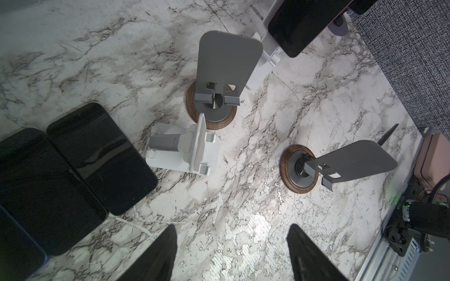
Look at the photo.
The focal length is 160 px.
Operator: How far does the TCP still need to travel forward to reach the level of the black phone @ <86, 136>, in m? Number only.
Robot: 0.141
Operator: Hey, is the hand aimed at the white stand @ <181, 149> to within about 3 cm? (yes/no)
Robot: no
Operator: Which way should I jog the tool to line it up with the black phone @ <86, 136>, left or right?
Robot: left
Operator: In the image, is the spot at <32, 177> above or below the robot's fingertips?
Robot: above
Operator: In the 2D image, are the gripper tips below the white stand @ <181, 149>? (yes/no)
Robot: yes
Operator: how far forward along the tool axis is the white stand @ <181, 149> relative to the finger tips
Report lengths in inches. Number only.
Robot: 4.3
